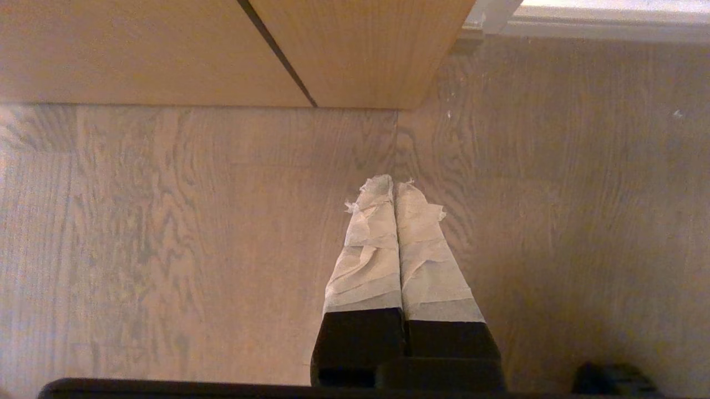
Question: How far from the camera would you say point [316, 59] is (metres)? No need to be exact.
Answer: Roughly 0.35 m from the viewpoint.

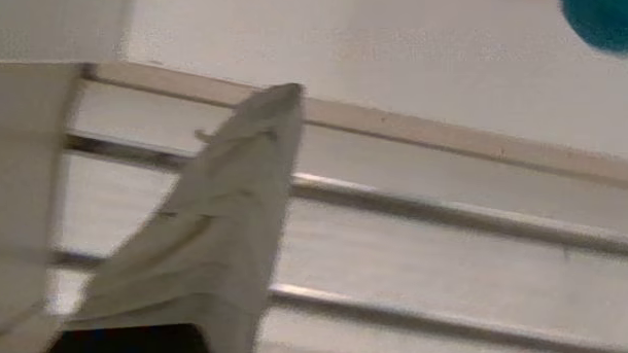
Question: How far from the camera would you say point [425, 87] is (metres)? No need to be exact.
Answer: Roughly 0.22 m from the viewpoint.

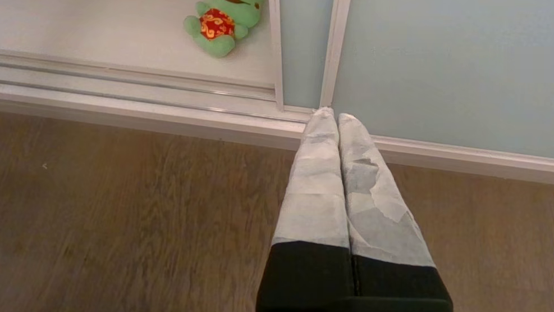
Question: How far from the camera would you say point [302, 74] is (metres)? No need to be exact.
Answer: Roughly 0.61 m from the viewpoint.

